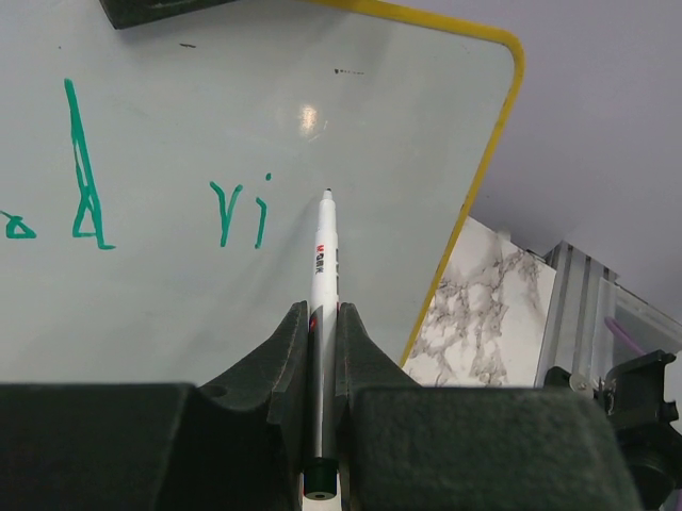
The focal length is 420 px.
Q1. Which is farther out, the slim white marker @ (325, 246) or pixel (630, 274)? Answer "none" if you can't see it.
A1. In this photo, of the slim white marker @ (325, 246) and pixel (630, 274), the more distant one is pixel (630, 274).

